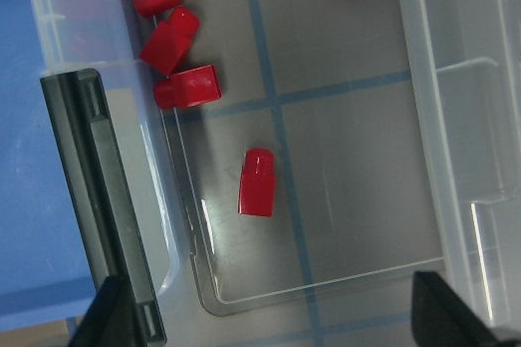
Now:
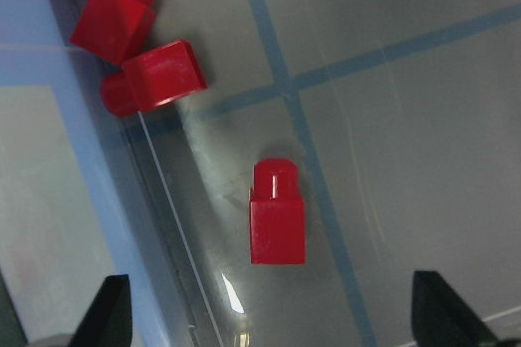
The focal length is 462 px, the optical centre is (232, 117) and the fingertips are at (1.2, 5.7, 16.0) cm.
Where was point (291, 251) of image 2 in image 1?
[263, 208]
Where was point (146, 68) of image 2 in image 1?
[186, 81]
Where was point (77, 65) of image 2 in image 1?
[140, 72]
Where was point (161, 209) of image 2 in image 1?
[181, 173]
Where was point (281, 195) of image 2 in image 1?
[261, 172]
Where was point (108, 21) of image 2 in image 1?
[164, 47]
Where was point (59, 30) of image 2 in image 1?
[131, 48]
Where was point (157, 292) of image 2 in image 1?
[175, 225]
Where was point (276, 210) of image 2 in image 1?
[256, 181]
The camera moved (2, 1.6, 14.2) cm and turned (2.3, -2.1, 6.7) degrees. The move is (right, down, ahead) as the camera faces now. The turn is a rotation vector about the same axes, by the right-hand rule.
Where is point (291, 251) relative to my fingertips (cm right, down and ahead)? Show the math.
Same point in image 1: (263, 208)
Lens distortion: small
Corrected for the turn = (263, 208) rotated by (-2.3, 2.1, -6.7) degrees = (292, 222)
Parallax in y = 222 - 251 = -29 px
Pixels from centre = 222 - 117 = 105 px
Depth = (focal length * move down - pixels from centre * move ahead) / parallax = (462 * 1.6 - 105 * 14.2) / (-29) = (739.2 - 1491) / (-29) = -751.8 / (-29) = 25.9 cm
Right of the camera = (x - centre x) * depth / focal length = (291 - 232) * 25.9 / 462 = 3.3 cm
Down from the camera = (y - centre y) * depth / focal length = (251 - 117) * 25.9 / 462 = 7.5 cm
Offset = (right, down, depth) - fingertips = (3.3, 7.5, 25.9) - (1.2, 5.7, 16.0) = (2.1, 1.8, 9.9) cm
Would the fingertips close on that exact spot? no
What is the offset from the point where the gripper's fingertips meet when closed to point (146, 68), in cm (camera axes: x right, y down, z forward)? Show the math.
Same point in image 1: (186, 81)
Lens distortion: small
Corrected for the turn = (186, 81) rotated by (-2.3, 2.1, -6.7) degrees = (200, 104)
Parallax in x = 200 - 146 = 54 px
Pixels from centre = 200 - 232 = -32 px
Depth = (focal length * move right - pixels from centre * move ahead) / parallax = (462 * 2 - (-32) * 14.2) / 54 = (924 - (-454.4)) / 54 = 1378.4 / 54 = 25.5 cm
Right of the camera = (x - centre x) * depth / focal length = (146 - 232) * 25.5 / 462 = -4.7 cm
Down from the camera = (y - centre y) * depth / focal length = (68 - 117) * 25.5 / 462 = -2.7 cm
Offset = (right, down, depth) - fingertips = (-4.7, -2.7, 25.5) - (1.2, 5.7, 16.0) = (-5.9, -8.4, 9.5) cm
Would the fingertips close on that exact spot? no
